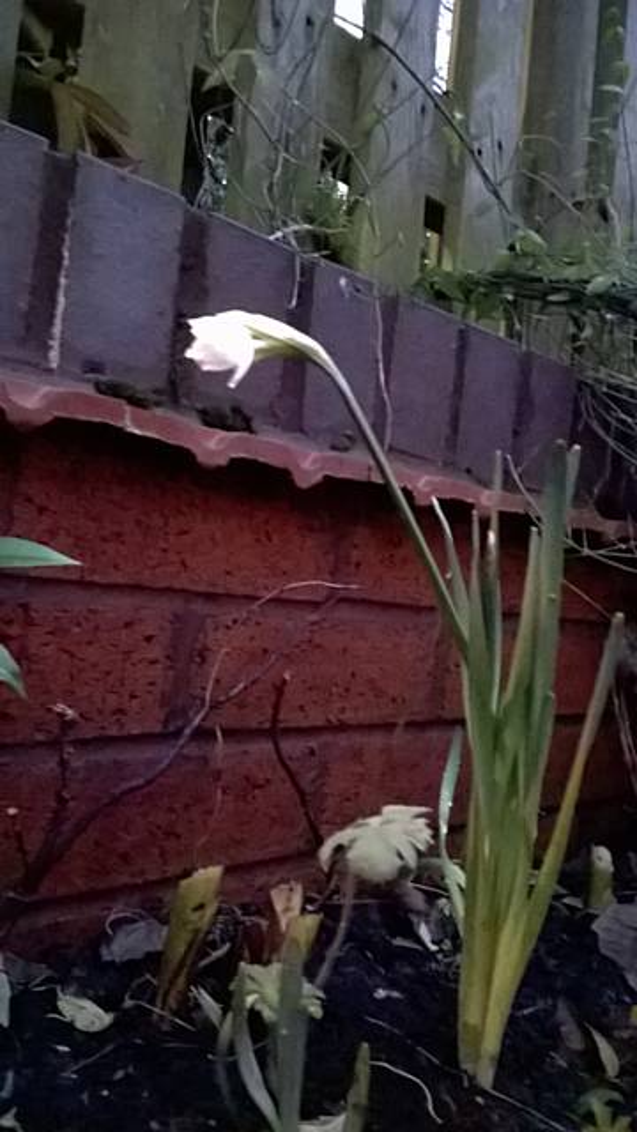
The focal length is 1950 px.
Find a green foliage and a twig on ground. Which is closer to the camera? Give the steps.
Green foliage: at (510, 764), depth ≈ 98.0 cm
Twig on ground: at (287, 764), depth ≈ 116.7 cm
Depths: 98.0 < 116.7
Closer: green foliage
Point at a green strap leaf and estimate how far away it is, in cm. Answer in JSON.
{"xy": [445, 828], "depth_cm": 105.1}
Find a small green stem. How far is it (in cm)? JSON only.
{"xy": [397, 496], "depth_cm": 95.5}
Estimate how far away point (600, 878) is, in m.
1.311
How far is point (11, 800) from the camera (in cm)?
103.8
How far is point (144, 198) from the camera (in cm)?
109.8
